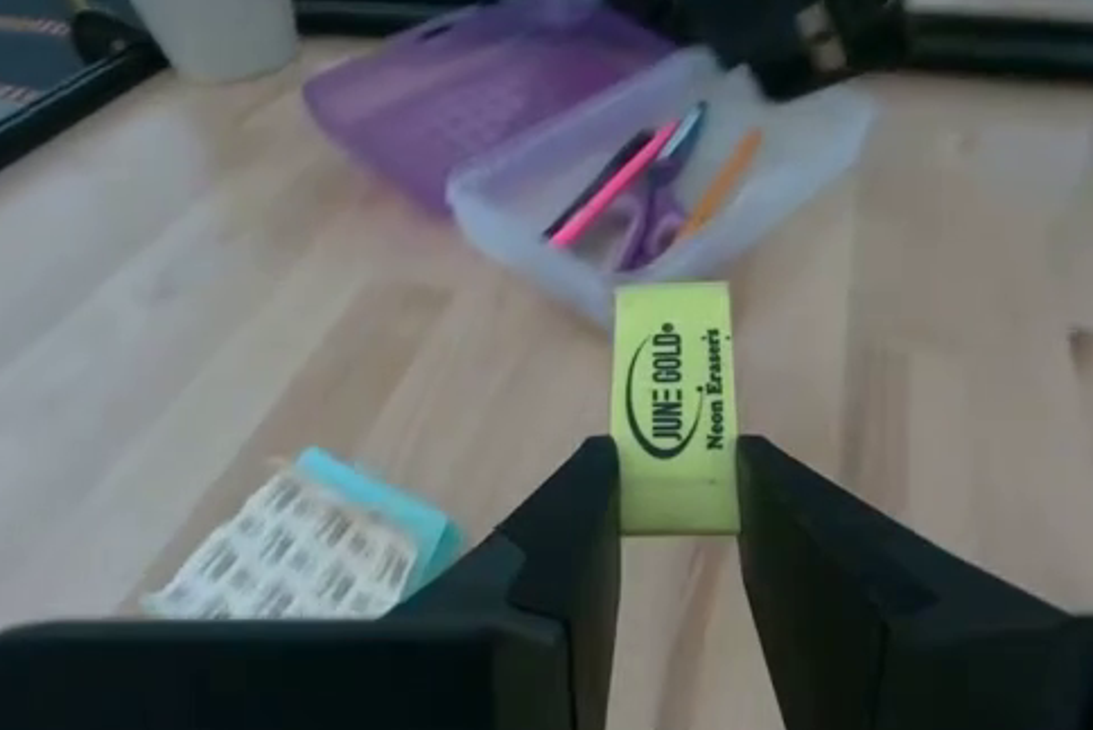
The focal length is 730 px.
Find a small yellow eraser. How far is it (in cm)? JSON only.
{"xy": [676, 407], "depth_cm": 11.4}
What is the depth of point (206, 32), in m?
0.53
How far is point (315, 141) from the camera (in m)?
0.48
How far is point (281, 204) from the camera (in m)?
0.43
